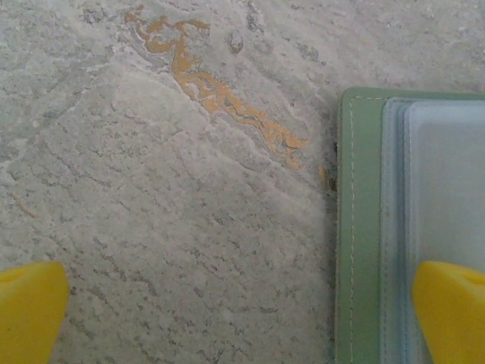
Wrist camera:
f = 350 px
range to the sage-green cover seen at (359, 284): 9.7 centimeters
the sage-green cover horizontal side vs hand: right
the sage-green cover height off gripper centerline, wrist view: 0.4 centimeters down
